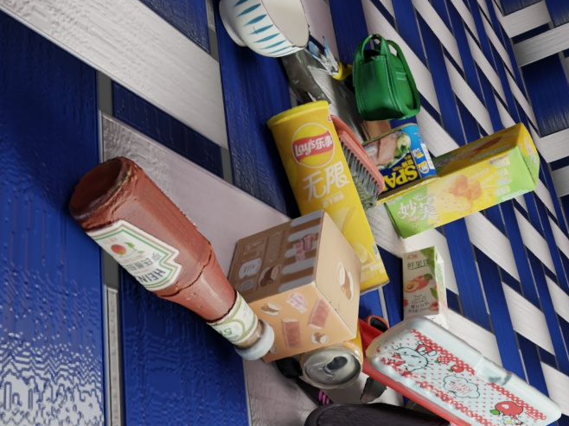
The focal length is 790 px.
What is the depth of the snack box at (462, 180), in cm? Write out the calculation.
Edge pixels: (387, 211), (537, 150)
True size across the line of sight ≈ 24.0 cm
Size in the image = √((537 − 387)² + (211 − 150)²) = 162 px
Distance from the camera = focal length × true size / size in the image = 790 × 24.0 / 162 = 117.0 cm
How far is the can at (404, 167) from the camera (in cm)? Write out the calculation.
Edge pixels: (378, 197), (436, 172)
True size across the line of sight ≈ 8.6 cm
Size in the image = √((436 − 378)² + (197 − 172)²) = 63 px
Distance from the camera = focal length × true size / size in the image = 790 × 8.6 / 63 = 107.8 cm
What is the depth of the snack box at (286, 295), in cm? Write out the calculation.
Edge pixels: (276, 225), (321, 348)
True size across the line of sight ≈ 11.7 cm
Size in the image = √((321 − 276)² + (348 − 225)²) = 131 px
Distance from the camera = focal length × true size / size in the image = 790 × 11.7 / 131 = 70.6 cm
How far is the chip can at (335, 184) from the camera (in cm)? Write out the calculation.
Edge pixels: (295, 106), (364, 291)
True size across the line of sight ≈ 21.8 cm
Size in the image = √((364 − 295)² + (291 − 106)²) = 197 px
Distance from the camera = focal length × true size / size in the image = 790 × 21.8 / 197 = 87.4 cm
